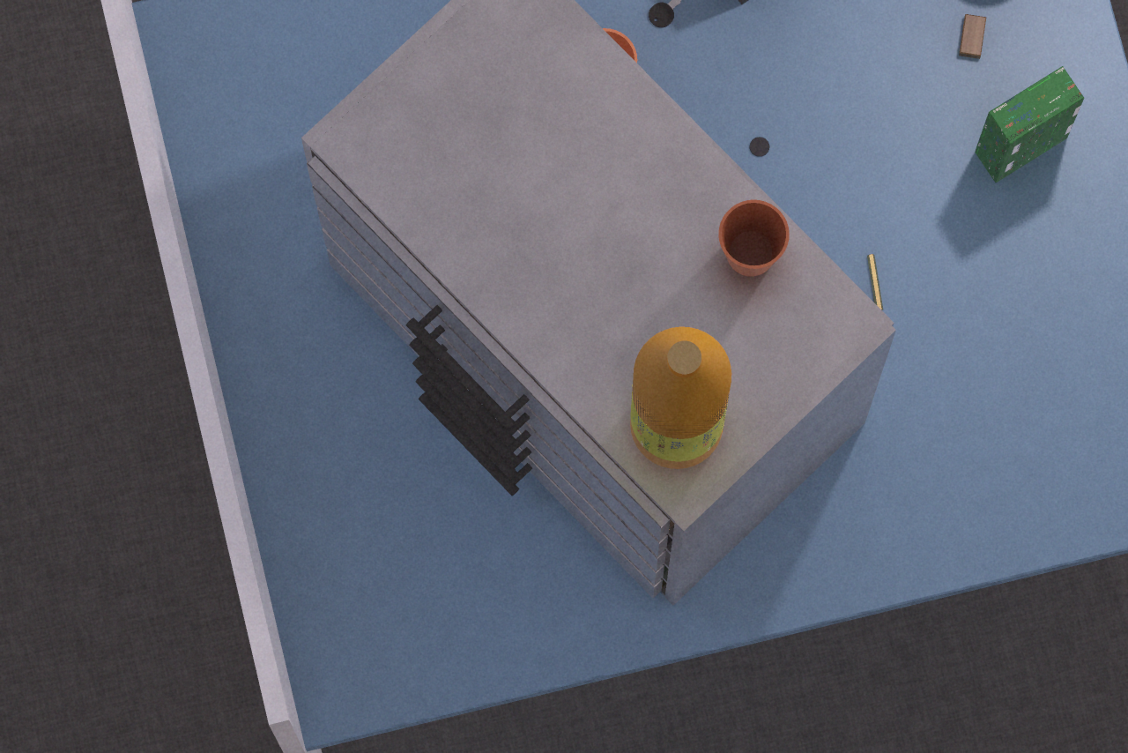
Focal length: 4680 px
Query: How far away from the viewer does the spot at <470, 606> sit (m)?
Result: 4.85 m
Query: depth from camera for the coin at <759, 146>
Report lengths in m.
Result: 4.95 m
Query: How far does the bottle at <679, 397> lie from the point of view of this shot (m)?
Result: 4.14 m
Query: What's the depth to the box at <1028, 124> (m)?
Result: 4.78 m
